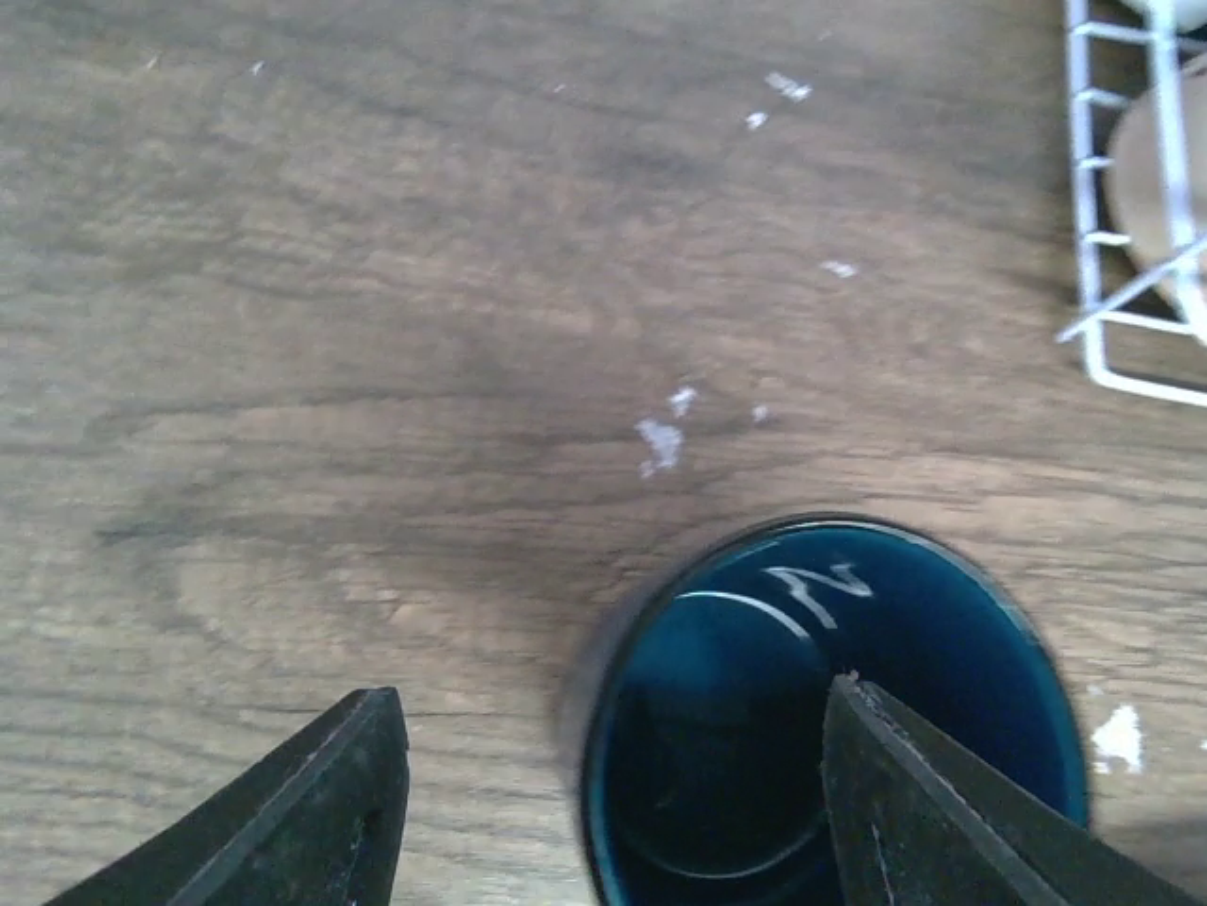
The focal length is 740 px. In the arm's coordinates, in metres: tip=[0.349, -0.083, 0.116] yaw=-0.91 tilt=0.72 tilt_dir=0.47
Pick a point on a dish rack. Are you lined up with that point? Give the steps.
Dish rack: at (1175, 165)
Going straight down, the gripper lands at: (552, 696)
Gap right in the image ≈ 0.176 m
Gap up in the image ≈ 0.145 m
Image right, in the arm's axes = (cos(yaw), sin(yaw)) = (cos(-0.91), sin(-0.91)) = (0.614, -0.790)
Image up, in the arm's axes = (-sin(yaw), cos(yaw)) = (0.790, 0.614)
Move = gap right × image right + gap up × image up = 0.176 × (0.614, -0.790) + 0.145 × (0.790, 0.614) = (0.223, -0.050) m
Goal = tip + move = (0.349, -0.083) + (0.223, -0.050) = (0.572, -0.133) m
Length of the move = √(0.223² + (-0.050)²) = 0.229 m
Lined up (within 0.02 m)? 0.229 ≥ 0.02, so no
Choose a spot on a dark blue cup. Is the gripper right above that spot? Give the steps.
Dark blue cup: at (693, 712)
Going straight down, the gripper lands at: (552, 696)
Gap right in the image ≈ 0.037 m
Gap up in the image ≈ -0.005 m
Image right, in the arm's axes = (cos(yaw), sin(yaw)) = (cos(-0.91), sin(-0.91)) = (0.614, -0.790)
Image up, in the arm's axes = (-sin(yaw), cos(yaw)) = (0.790, 0.614)
Move = gap right × image right + gap up × image up = 0.037 × (0.614, -0.790) + (-0.005) × (0.790, 0.614) = (0.019, -0.032) m
Goal = tip + move = (0.349, -0.083) + (0.019, -0.032) = (0.368, -0.115) m
Length of the move = √(0.019² + (-0.032)²) = 0.037 m
Lined up (within 0.02 m)? 0.037 ≥ 0.02, so no
